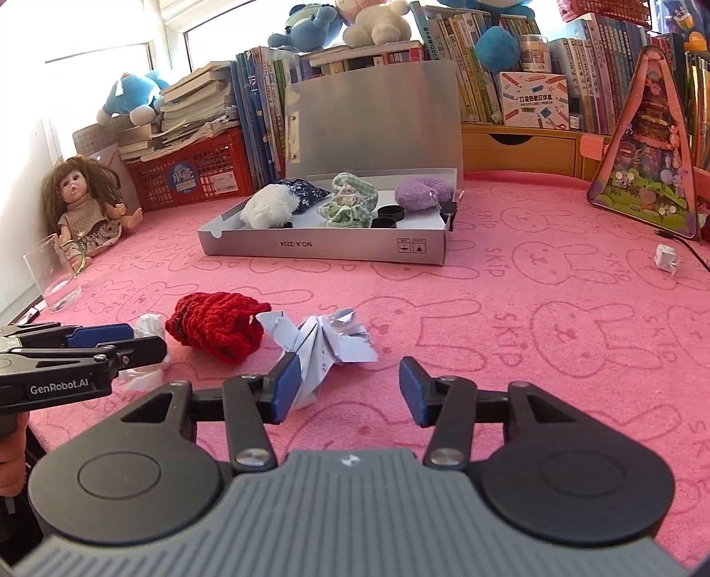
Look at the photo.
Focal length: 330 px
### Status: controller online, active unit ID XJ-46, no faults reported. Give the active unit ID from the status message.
XJ-46

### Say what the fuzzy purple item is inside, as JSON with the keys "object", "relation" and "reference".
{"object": "fuzzy purple item", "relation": "in", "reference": "open grey box"}

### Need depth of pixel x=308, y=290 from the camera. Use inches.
About 11.7in from the camera.

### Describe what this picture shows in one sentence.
A gripper is held over a pink cloth-covered surface with a red knitted item, crumpled paper and an open box of soft items, with books, plush toys and a doll around the back.

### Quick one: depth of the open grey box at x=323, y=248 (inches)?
The depth is 13.1in.

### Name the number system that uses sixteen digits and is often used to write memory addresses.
Hexadecimal

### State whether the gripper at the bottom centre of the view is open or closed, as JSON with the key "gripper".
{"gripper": "open"}

